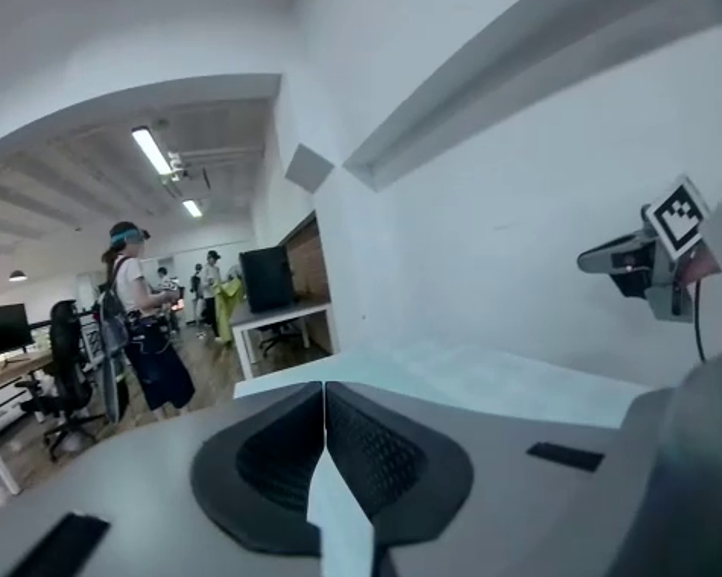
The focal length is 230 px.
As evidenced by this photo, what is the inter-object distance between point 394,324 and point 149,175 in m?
5.003

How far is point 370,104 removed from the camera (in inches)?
28.08

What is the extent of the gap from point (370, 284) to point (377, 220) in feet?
1.050

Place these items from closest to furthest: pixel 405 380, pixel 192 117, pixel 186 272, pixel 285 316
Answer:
1. pixel 405 380
2. pixel 285 316
3. pixel 192 117
4. pixel 186 272

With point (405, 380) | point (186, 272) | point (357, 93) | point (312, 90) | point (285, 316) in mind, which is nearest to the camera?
point (405, 380)

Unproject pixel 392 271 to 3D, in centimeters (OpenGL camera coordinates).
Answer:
(16.0, 8.6, -114.7)

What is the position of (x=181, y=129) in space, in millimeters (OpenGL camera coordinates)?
(-2356, 2150, -2093)

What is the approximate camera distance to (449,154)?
706 mm

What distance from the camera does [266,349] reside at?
290.1 centimetres

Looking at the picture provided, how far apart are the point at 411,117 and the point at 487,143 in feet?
0.950

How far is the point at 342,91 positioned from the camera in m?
0.825

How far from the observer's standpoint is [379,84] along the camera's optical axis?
64.1 centimetres

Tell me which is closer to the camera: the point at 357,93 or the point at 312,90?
the point at 357,93

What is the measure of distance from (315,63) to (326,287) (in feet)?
5.723

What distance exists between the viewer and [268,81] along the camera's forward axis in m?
0.935

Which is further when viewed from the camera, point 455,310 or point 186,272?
point 186,272

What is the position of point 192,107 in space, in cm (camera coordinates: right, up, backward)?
(-184.6, 206.9, -170.5)

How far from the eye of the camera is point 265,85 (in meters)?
0.964

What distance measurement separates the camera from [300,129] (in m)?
0.917

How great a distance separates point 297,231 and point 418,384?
2.114m

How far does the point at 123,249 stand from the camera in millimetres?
1001

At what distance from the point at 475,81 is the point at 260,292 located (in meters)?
1.780
